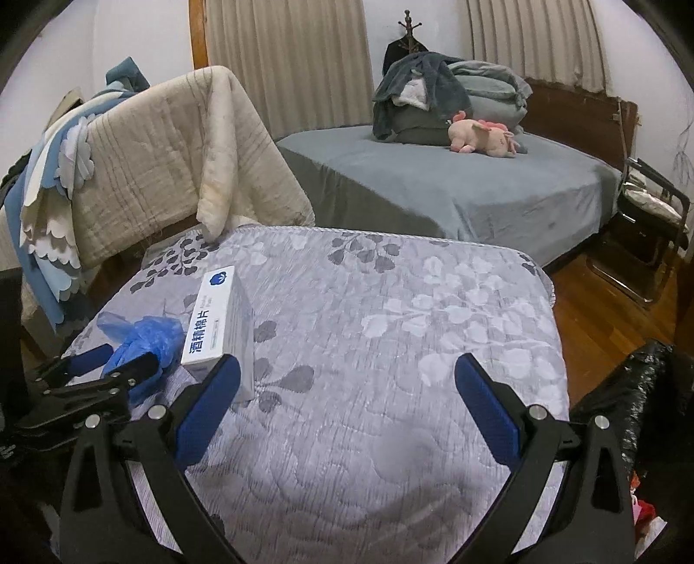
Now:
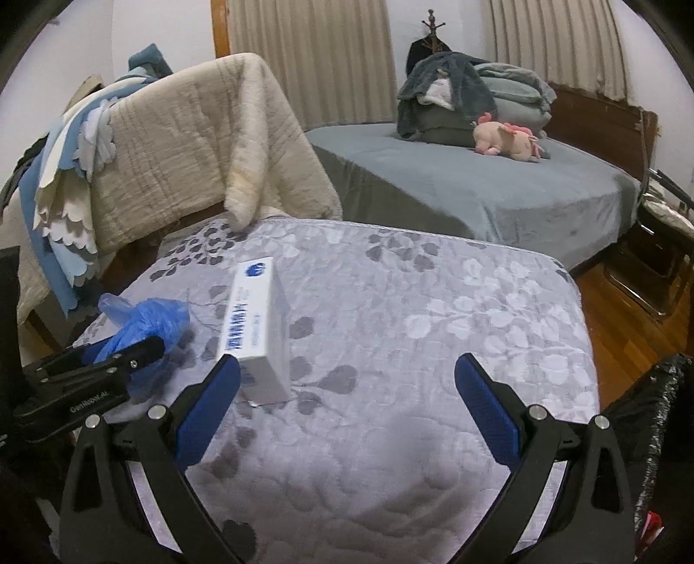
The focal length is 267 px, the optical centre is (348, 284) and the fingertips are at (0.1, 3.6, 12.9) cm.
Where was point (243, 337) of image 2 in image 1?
[203, 341]
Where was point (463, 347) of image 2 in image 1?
[419, 344]
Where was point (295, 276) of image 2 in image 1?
[261, 282]
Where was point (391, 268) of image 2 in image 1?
[352, 271]
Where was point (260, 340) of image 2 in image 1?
[219, 343]
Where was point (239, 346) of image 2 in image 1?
[200, 349]
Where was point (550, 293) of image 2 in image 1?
[514, 286]
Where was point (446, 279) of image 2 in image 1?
[406, 278]
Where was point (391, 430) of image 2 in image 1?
[346, 426]
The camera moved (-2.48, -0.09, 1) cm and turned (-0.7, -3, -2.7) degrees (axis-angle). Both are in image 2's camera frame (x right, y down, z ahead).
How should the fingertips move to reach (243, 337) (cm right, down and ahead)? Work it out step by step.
Match in image 1: (203, 341)
Lens distortion: too large to triangulate
Estimated depth ≈ 14.7 cm
Right of the camera ≈ -6.2 cm
Down from the camera ≈ 3.2 cm
From the fingertips = (right, down, depth) − fingertips = (-6.2, 3.2, 14.7) − (0.1, 3.6, 12.9) = (-6.3, -0.4, 1.8) cm
Is that point where the fingertips would close? no
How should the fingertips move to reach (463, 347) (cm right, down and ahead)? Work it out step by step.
Match in image 1: (419, 344)
Lens distortion: too large to triangulate
Estimated depth ≈ 18.7 cm
Right of the camera ≈ 8.8 cm
Down from the camera ≈ 4.8 cm
From the fingertips = (right, down, depth) − fingertips = (8.8, 4.8, 18.7) − (0.1, 3.6, 12.9) = (8.7, 1.2, 5.8) cm
Is that point where the fingertips would close? no
